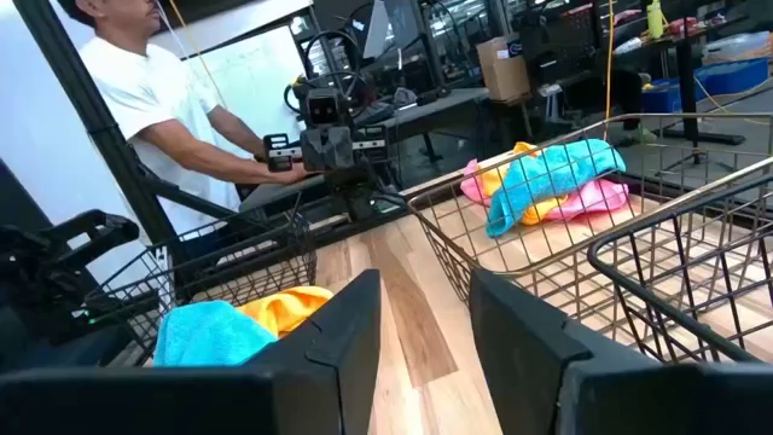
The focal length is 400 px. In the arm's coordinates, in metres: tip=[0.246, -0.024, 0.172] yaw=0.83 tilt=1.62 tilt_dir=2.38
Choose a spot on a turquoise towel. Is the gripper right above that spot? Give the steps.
Turquoise towel: pixel (546, 169)
Going straight down, the gripper lands: below the picture
Offset right in the picture: about 0.159 m
Offset up in the picture: about 0.400 m
Picture right, in the arm's axes = (cos(yaw), sin(yaw)) = (cos(0.83), sin(0.83)) = (0.675, 0.738)
Picture up, in the arm's axes = (-sin(yaw), cos(yaw)) = (-0.738, 0.675)
Move = offset right * picture right + offset up * picture up = 0.159 * (0.675, 0.738) + 0.400 * (-0.738, 0.675) = (-0.188, 0.387) m
Target = tip + move = (0.246, -0.024) + (-0.188, 0.387) = (0.058, 0.363) m
Length of the move = sqrt((-0.188)^2 + 0.387^2) = 0.430 m
Lined up (within 0.02 m)? 0.430 >= 0.02, so no
